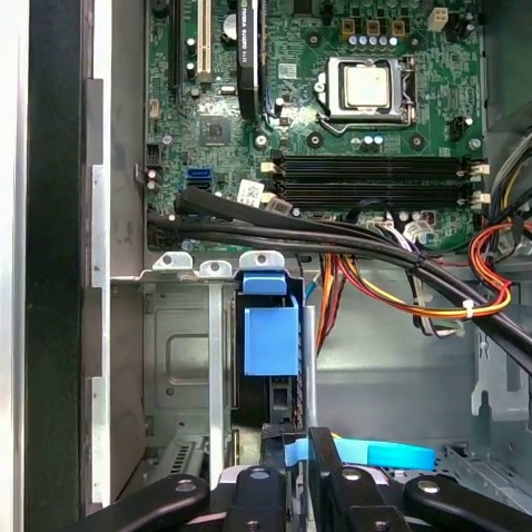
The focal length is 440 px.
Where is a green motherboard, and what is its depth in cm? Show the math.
Pixel: (200, 139)
Edge pixels: (147, 105), (481, 100)
Apparent span = sqrt((481 - 147)^2 + (105 - 100)^2) = 334 px
True span ≈ 24.6 cm
Distance = focal length * true span / apparent span = 440 * 24.6 / 334 = 32.4 cm
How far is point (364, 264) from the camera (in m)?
0.331
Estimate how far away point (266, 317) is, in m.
0.169
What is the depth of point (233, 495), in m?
0.108
